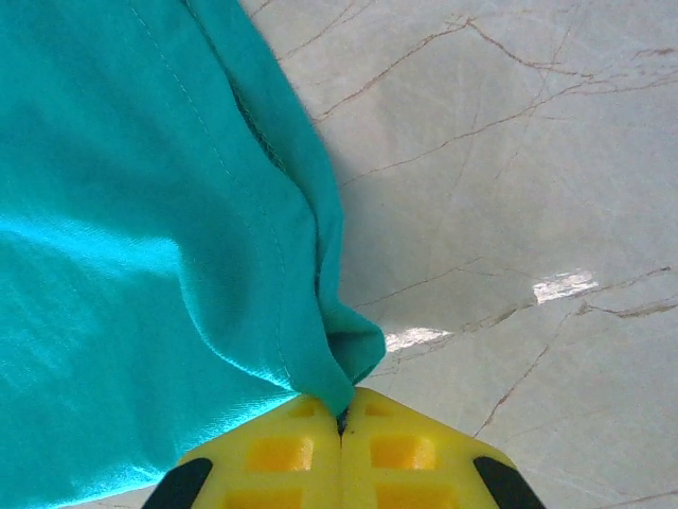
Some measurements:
Is the point at 226,113 less than 19 cm from the camera? Answer: yes
distance from camera to the point at 652,401? Give it in centimeters. Number only. Answer: 10.3
The point at 609,165 is how far from the camera? Give it in centimeters. Number only. Answer: 8.7
please estimate depth for the point at 403,18
Give it in centimeters. Number only. Answer: 8.6
How far off is the point at 91,284 from the point at 308,462? Give it in centimeters. Number only. Answer: 10.0
From where this photo was taken, how far away is the point at 308,462? Give it in centimeters. Number only. Answer: 6.3
